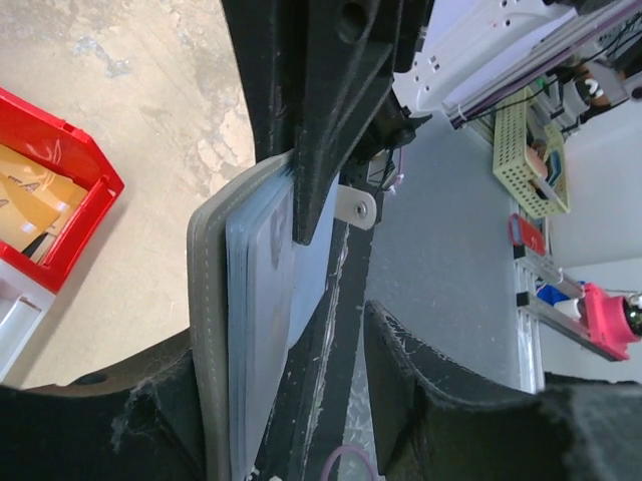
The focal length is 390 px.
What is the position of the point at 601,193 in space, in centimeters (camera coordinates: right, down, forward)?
(197.8, -36.0, 277.2)

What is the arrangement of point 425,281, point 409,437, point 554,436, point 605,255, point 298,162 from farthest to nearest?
point 605,255 > point 425,281 > point 298,162 > point 409,437 > point 554,436

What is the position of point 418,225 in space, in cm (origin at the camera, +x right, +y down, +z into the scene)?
(16.2, -3.1, 68.5)

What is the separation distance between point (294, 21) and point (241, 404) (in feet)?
0.340

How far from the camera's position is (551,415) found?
0.120ft

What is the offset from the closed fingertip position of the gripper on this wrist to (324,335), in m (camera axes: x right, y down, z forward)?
(0.006, 0.092, 0.349)

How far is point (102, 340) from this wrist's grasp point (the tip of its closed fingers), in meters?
0.293

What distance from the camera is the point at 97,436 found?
0.172ft

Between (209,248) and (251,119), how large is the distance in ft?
0.199

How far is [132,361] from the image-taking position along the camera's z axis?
3.39 inches

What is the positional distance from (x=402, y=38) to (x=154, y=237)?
0.349 meters

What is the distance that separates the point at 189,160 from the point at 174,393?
428 millimetres

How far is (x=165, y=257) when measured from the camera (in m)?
0.412

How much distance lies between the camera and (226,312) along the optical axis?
8.6 cm

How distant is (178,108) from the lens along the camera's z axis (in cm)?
47.7

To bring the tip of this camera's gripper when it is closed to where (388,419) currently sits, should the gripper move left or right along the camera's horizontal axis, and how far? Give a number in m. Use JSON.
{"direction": "right", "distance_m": 0.024}

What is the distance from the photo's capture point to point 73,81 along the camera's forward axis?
0.411 m

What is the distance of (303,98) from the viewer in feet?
0.402

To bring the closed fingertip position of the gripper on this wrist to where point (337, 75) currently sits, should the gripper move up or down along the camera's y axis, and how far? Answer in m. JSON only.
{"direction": "up", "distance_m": 0.072}

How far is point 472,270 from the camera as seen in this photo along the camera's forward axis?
0.745m

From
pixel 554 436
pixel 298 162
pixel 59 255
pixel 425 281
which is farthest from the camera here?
pixel 425 281

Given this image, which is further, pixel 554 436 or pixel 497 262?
pixel 497 262

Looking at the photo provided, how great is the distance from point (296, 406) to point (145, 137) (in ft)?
1.152

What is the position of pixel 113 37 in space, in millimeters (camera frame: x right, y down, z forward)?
(-251, -244, 455)

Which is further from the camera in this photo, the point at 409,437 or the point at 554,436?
the point at 409,437

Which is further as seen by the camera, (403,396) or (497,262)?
(497,262)

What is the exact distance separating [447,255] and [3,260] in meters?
0.628
